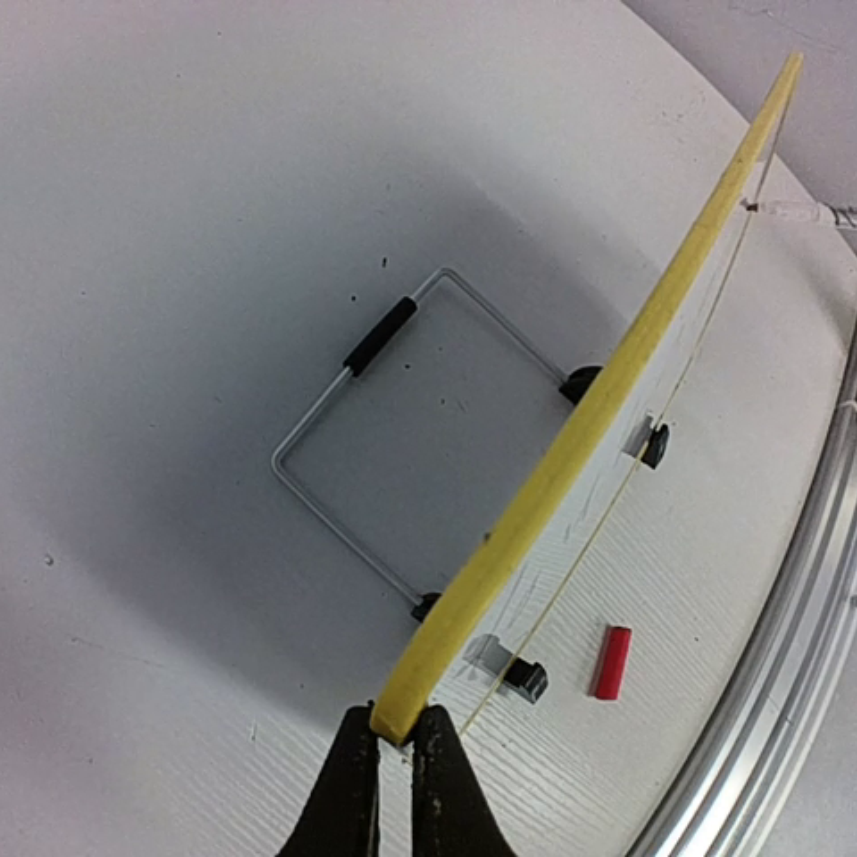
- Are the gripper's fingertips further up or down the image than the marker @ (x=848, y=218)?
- In the image, the gripper's fingertips appear further down.
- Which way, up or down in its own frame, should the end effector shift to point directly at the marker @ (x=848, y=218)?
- To aim directly at the marker @ (x=848, y=218), the end effector must shift, in its own frame, up.
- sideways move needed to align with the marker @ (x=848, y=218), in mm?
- Compared with the fingertips, the marker @ (x=848, y=218) sits off to the side by 196 mm right.
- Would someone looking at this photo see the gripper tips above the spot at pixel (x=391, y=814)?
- Yes.
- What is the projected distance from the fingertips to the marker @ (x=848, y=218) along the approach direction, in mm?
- Depth-wise, along the approach, the marker @ (x=848, y=218) lies in front of the fingers by 164 mm.
